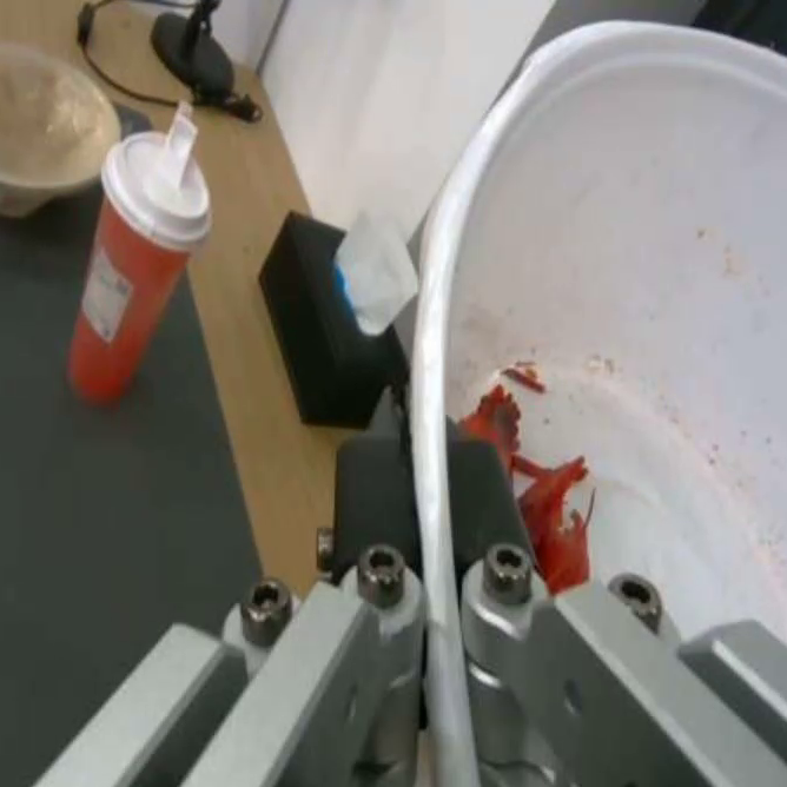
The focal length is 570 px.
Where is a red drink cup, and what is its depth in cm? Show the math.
Pixel: (153, 222)
Edge pixels: (93, 247), (185, 263)
Size in pixels = √((185 − 93)² + (263 − 247)²) = 93 px
Actual size ≈ 7.6 cm
Distance = focal length × actual size ÷ size in pixels = 570 × 7.6 ÷ 93 = 46.6 cm
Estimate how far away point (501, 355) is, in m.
0.199
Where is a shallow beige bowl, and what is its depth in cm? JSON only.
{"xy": [24, 125], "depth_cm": 64.2}
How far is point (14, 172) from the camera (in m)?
0.615
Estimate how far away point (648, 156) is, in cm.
17.4
